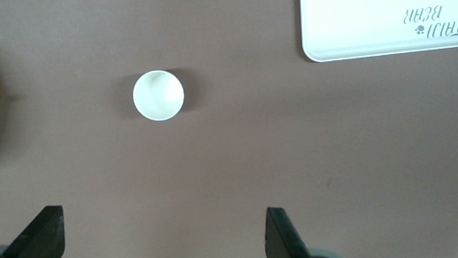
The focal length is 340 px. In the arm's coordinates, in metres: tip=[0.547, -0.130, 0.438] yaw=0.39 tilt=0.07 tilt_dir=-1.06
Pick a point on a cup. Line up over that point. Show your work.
Cup: pixel (159, 94)
Going straight down, the gripper lands at: (177, 99)
Error right in the image ≈ -0.031 m
Error up in the image ≈ 0.004 m
Image right, in the arm's axes = (cos(yaw), sin(yaw)) = (cos(0.39), sin(0.39)) = (0.925, 0.380)
Image up, in the arm's axes = (-sin(yaw), cos(yaw)) = (-0.380, 0.925)
Move = error right × image right + error up × image up = -0.031 × (0.925, 0.380) + 0.004 × (-0.380, 0.925) = (-0.030, -0.008) m
Target = tip + move = (0.547, -0.130) + (-0.030, -0.008) = (0.517, -0.138) m
Length of the move = √((-0.030)² + (-0.008)²) = 0.031 m
Lined up before moving (within 0.02 m)? 0.031 ≥ 0.02, so no
